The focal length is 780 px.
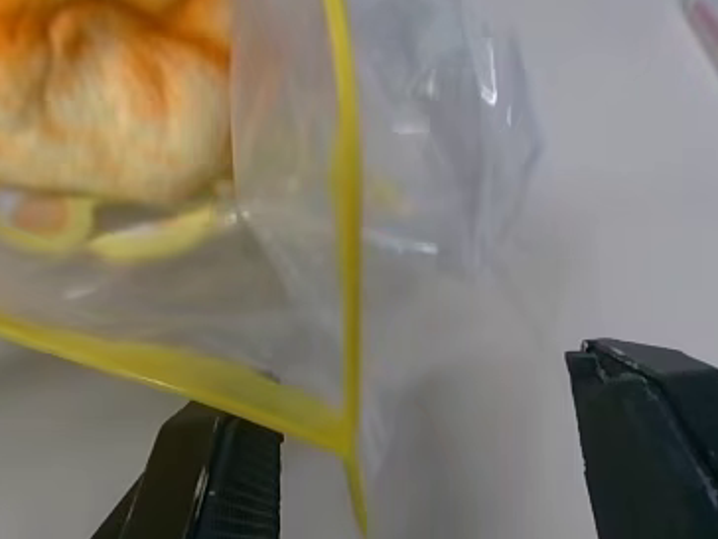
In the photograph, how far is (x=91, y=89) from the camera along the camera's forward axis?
0.375ft

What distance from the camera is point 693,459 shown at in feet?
0.22

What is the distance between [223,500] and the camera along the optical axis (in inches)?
2.78

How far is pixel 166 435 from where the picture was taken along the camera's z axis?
7.7cm

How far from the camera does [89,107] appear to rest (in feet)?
0.37

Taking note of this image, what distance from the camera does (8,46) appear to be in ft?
0.34

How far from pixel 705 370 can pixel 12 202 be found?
0.10m

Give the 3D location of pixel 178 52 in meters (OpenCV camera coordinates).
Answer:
(-0.028, -0.034, 0.123)

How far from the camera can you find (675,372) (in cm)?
7.6

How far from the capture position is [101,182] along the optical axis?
118mm

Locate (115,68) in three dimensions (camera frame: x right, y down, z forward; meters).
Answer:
(-0.036, -0.030, 0.116)

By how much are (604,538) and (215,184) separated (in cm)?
7.9

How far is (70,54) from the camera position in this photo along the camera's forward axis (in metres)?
0.11

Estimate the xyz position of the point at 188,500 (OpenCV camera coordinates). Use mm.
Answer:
(-15, 21, 68)

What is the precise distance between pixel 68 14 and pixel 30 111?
15 mm
